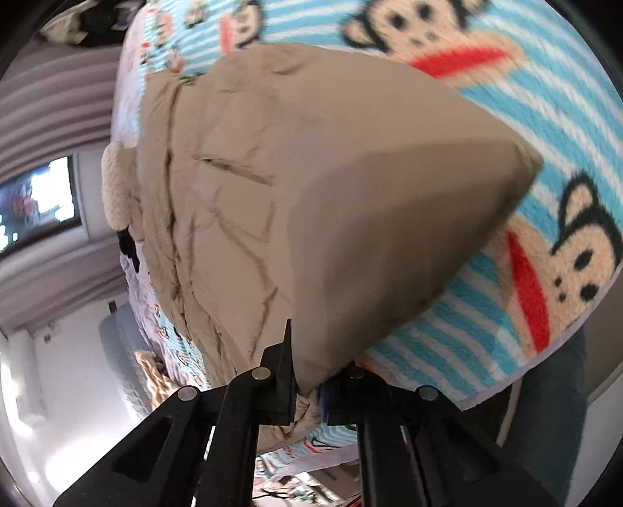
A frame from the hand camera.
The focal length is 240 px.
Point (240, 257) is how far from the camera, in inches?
6.3in.
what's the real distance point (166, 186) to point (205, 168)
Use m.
Roughly 0.132m.
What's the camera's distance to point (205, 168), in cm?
About 17.3cm.
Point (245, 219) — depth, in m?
Roughly 0.146m from the viewpoint.
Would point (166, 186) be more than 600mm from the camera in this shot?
no
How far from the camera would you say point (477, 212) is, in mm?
Around 65mm.
